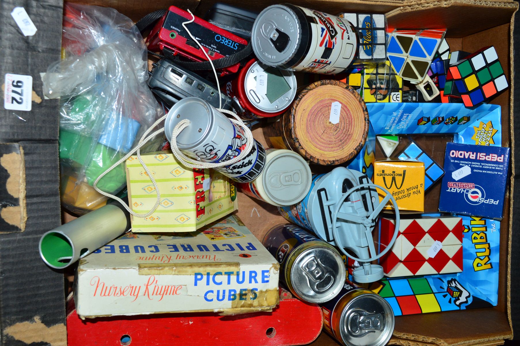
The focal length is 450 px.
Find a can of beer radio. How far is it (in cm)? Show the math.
Position in the image: (303, 40)
Edges: (252, 30), (356, 49)
Apparent size = sqrt((356 - 252)^2 + (49 - 30)^2) = 106 px
Actual size ≈ 11.4 cm
Distance from the camera = focal length * actual size / apparent size = 450 * 11.4 / 106 = 48.4 cm
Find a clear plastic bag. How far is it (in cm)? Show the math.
Position in the image: (100, 99)
Edges: (93, 208), (103, 8)
Apparent size = sqrt((103 - 93)^2 + (208 - 8)^2) = 200 px
Actual size ≈ 22.0 cm
Distance from the camera = focal length * actual size / apparent size = 450 * 22.0 / 200 = 49.5 cm
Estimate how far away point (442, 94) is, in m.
0.656
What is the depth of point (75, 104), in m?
0.486
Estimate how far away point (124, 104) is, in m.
0.502
